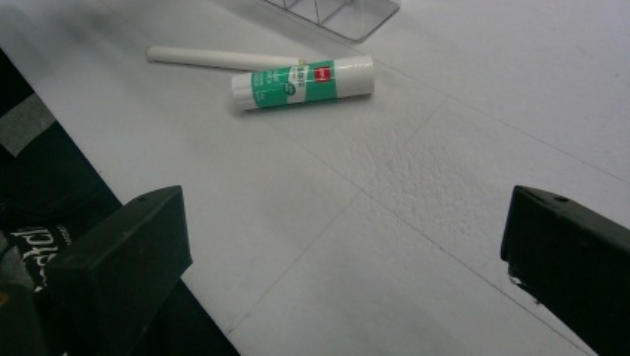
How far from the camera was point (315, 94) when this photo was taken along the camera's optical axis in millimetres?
218

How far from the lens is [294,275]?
0.576 feet

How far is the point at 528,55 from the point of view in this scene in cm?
22.4

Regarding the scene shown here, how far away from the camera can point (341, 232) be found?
0.600ft

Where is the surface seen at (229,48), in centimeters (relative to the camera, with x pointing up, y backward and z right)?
(11.2, -27.8, -7.3)

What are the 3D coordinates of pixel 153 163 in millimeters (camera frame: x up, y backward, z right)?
(10, -228, -114)

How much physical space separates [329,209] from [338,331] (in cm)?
6.5

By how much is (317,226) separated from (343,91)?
0.09m

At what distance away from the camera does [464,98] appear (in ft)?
0.70

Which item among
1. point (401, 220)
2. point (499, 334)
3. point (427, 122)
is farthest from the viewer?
point (427, 122)

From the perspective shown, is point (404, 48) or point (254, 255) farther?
point (404, 48)

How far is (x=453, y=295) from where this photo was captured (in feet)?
0.52

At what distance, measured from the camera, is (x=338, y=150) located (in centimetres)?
21.0

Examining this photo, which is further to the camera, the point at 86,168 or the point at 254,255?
the point at 86,168

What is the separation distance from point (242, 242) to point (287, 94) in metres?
0.10

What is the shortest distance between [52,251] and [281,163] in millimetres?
166

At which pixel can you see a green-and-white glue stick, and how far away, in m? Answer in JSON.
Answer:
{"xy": [300, 80], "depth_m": 0.213}

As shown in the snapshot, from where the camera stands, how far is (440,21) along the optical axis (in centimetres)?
25.4
